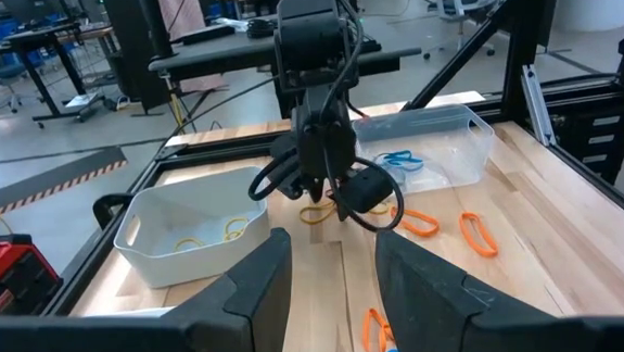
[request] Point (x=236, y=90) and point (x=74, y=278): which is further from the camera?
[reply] point (x=236, y=90)
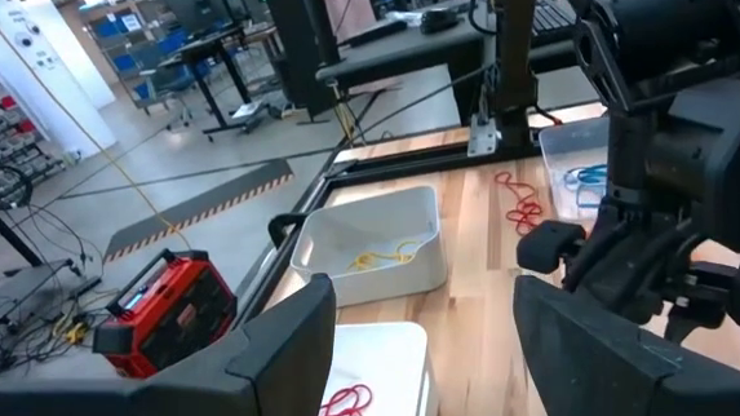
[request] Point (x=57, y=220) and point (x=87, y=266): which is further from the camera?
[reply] point (x=57, y=220)
